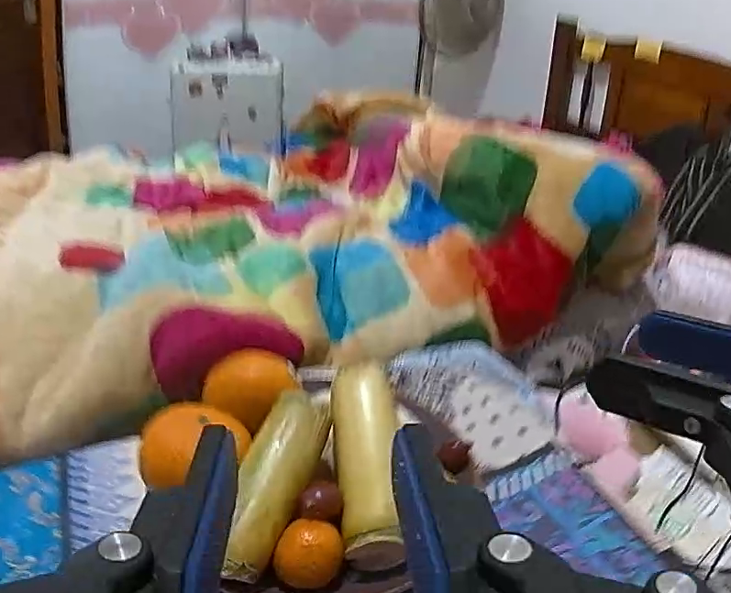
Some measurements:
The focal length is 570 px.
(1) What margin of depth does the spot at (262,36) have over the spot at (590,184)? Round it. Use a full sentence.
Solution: Along the optical axis, the spot at (262,36) is offset behind the spot at (590,184) by 1.27 m.
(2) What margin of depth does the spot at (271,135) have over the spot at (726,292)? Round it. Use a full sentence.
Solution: Along the optical axis, the spot at (271,135) is offset behind the spot at (726,292) by 0.89 m.
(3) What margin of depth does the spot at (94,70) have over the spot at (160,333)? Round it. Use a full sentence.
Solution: Along the optical axis, the spot at (94,70) is offset behind the spot at (160,333) by 1.25 m.
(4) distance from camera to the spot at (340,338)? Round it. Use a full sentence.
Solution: Measured from the camera, the spot at (340,338) is 0.63 m away.
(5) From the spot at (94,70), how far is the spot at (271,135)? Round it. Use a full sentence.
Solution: The segment joining the spot at (94,70) and the spot at (271,135) has a length of 0.74 m.
